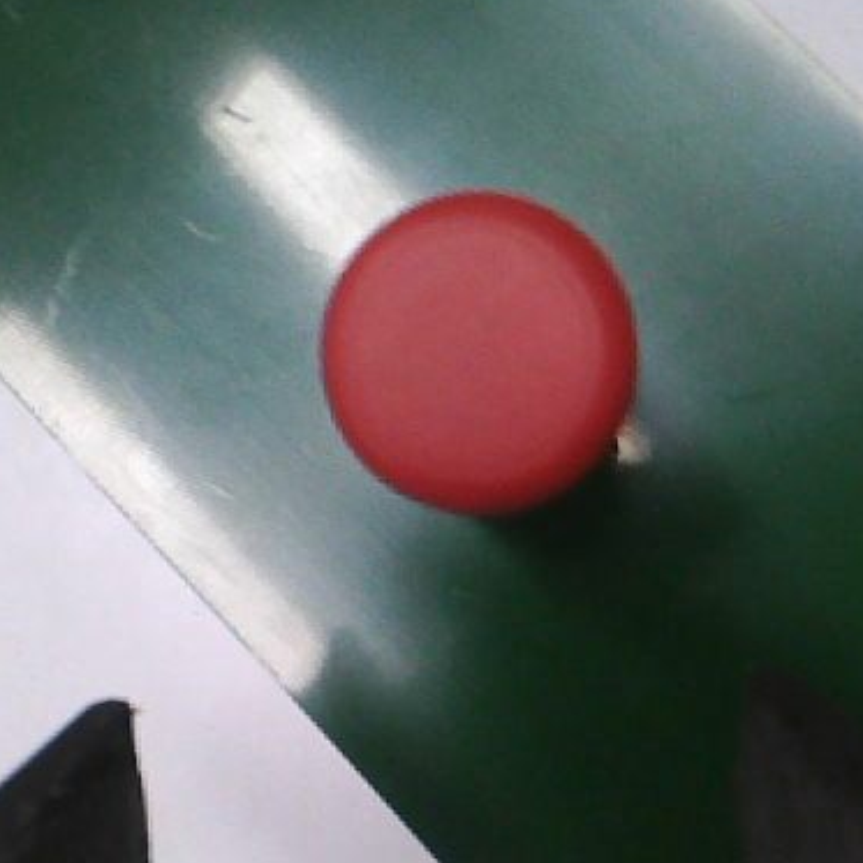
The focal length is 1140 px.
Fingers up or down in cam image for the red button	up
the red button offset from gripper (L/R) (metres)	right by 0.002
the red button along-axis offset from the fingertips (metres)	0.017
